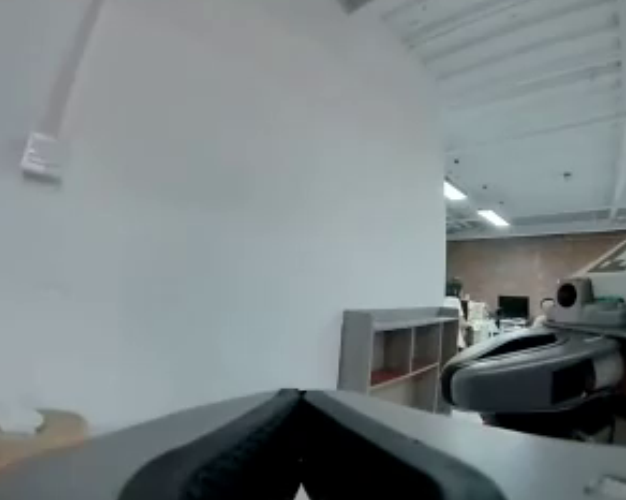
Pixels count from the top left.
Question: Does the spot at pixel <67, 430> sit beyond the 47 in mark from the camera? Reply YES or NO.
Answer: NO

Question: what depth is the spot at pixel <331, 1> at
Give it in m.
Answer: around 1.347 m

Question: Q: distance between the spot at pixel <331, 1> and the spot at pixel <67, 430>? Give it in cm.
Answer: around 188.1 cm

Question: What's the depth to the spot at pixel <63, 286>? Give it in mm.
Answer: around 594 mm

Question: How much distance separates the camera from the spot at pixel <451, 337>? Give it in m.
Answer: around 1.618 m

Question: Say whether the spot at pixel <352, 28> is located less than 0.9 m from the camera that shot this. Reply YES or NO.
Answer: NO

